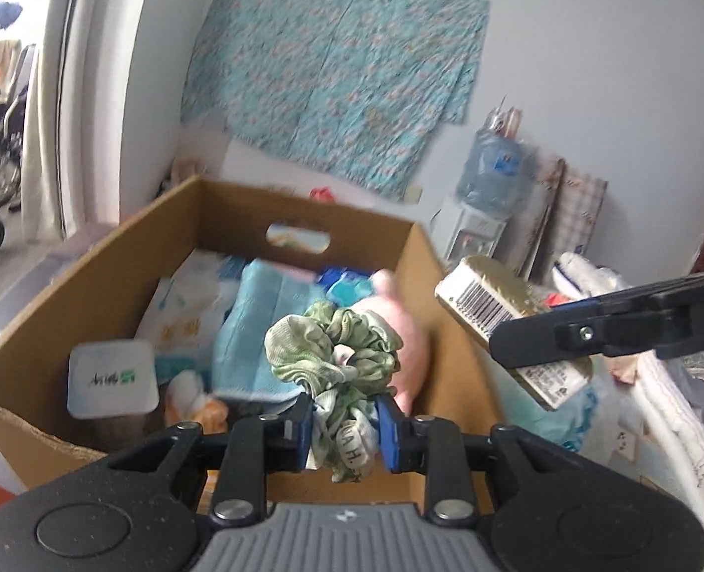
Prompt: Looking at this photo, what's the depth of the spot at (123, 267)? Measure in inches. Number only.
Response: 11.4

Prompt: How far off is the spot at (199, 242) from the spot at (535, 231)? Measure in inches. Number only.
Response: 72.6

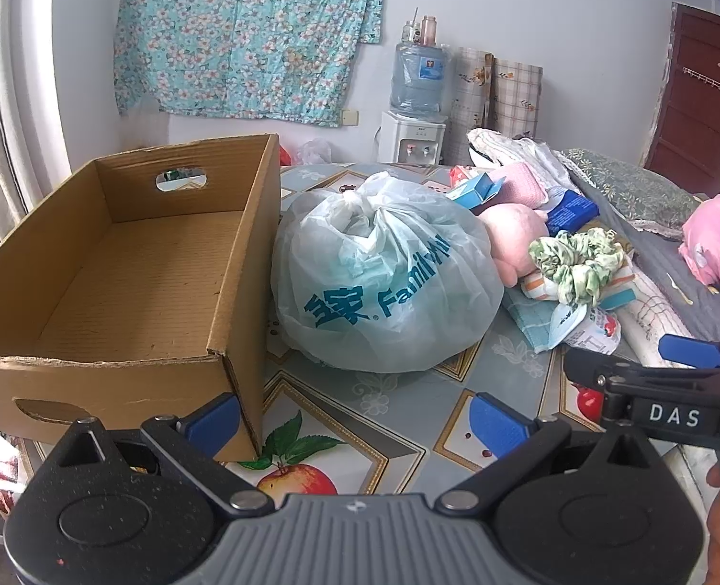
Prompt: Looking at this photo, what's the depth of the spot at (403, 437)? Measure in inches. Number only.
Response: 9.1

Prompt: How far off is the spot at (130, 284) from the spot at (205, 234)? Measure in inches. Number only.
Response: 4.8

